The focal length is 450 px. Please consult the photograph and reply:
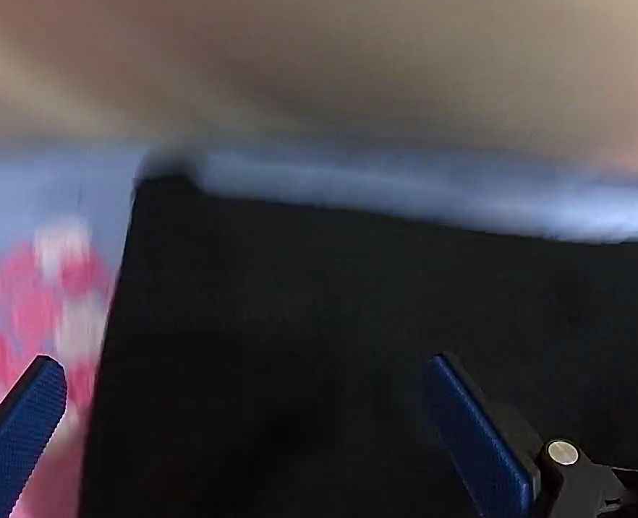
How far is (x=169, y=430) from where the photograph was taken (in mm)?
151

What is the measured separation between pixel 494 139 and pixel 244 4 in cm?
16.4

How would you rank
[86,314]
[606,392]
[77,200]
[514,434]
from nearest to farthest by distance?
[514,434], [606,392], [86,314], [77,200]

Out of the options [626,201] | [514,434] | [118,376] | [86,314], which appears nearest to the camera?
[514,434]

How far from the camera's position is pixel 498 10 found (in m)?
0.156

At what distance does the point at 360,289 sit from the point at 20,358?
0.590 ft

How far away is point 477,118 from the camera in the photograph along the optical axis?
22.9 cm

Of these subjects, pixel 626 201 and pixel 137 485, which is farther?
pixel 626 201

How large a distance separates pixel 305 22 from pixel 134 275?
0.135 meters

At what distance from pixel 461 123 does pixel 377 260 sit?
0.305ft

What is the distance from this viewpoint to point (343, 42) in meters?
0.181

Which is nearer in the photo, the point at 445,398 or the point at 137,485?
the point at 445,398

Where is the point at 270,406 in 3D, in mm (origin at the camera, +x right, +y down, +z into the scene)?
(-17, 56, 165)

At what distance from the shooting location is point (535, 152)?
263 millimetres

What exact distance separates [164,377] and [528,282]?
0.605ft

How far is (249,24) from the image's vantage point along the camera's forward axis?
0.173 meters

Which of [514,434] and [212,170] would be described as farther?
[212,170]

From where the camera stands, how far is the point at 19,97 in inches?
8.85

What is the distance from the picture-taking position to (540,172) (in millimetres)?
302

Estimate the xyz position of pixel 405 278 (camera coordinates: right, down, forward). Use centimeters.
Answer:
(4.1, 0.9, 21.3)

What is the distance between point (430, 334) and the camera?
19.6cm

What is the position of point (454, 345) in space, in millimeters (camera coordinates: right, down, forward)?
(62, 39, 194)

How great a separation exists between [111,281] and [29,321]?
5.5 centimetres
